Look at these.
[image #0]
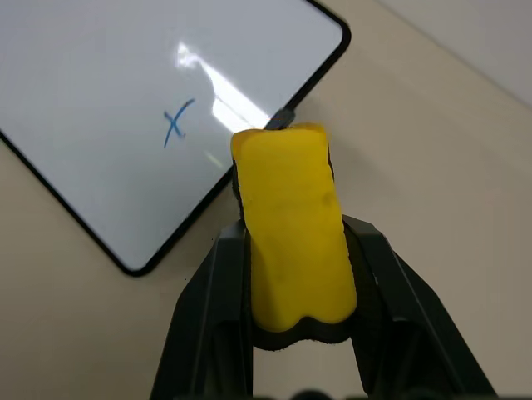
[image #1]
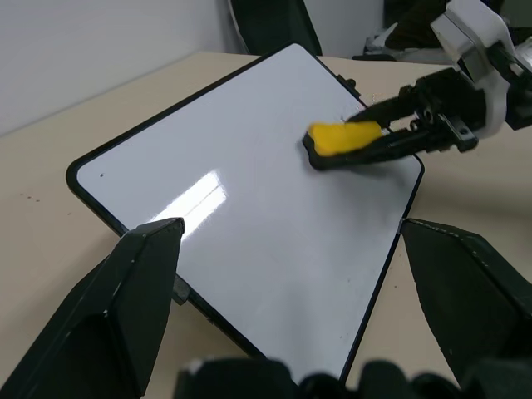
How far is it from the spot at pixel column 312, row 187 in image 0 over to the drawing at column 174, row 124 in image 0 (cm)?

14.6

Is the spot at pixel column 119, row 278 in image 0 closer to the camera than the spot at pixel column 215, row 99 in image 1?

yes

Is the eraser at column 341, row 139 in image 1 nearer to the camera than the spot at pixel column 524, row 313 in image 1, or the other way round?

spot at pixel column 524, row 313 in image 1

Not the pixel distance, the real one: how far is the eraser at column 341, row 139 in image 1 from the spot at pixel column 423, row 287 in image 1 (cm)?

18.3

